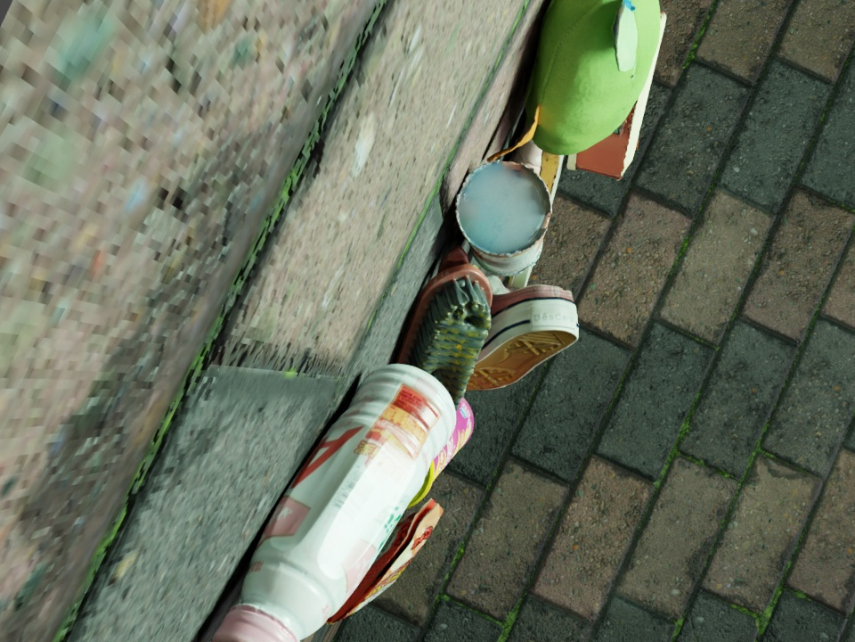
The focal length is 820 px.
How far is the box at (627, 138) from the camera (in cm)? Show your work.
Opposite edges: (666, 17), (567, 169)
Actual span across the line of sight ≈ 19.3 cm
Span in the image = √((666 - 567)² + (169 - 17)²) = 181 px
Distance from the camera = focal length · actual span / span in the image = 820 · 19.3 / 181 = 87.4 cm
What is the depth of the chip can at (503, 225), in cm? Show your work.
Opposite edges: (503, 161), (503, 276)
Actual span across the line of sight ≈ 9.6 cm
Span in the image = 276 - 161 = 115 px
Distance from the camera = focal length · actual span / span in the image = 820 · 9.6 / 115 = 68.5 cm
